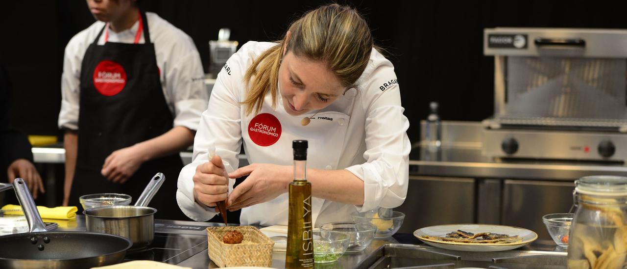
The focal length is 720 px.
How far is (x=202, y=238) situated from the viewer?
1.74m

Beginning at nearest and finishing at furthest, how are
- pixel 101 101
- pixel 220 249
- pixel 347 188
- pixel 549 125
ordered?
pixel 220 249 < pixel 347 188 < pixel 101 101 < pixel 549 125

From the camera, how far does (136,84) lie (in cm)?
281

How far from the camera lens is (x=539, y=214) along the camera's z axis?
10.5ft

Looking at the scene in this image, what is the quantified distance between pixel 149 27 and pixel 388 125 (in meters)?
1.42

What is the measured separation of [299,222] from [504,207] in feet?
6.79

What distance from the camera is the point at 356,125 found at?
6.26 feet

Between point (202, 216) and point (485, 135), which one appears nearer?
point (202, 216)

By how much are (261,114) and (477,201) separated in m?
1.64

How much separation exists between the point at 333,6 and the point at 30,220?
0.86 m

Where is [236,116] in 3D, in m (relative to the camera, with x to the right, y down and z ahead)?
(-0.20, -0.05, 1.89)

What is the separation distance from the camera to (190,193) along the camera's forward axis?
171 centimetres

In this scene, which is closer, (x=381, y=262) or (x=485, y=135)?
(x=381, y=262)

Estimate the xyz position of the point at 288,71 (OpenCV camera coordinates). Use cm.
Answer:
(-6, -14, 161)

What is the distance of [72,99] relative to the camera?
299 cm

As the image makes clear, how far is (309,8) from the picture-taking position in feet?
12.7

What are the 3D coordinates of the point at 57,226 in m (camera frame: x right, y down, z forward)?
(-0.66, 0.24, 1.85)

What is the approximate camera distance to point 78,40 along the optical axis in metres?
2.96

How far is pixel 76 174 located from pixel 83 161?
7 cm

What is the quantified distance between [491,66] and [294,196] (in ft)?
8.88

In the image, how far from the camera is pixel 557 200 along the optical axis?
3150 mm

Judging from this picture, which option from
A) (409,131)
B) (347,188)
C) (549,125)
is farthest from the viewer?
(409,131)

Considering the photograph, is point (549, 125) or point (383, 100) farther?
point (549, 125)
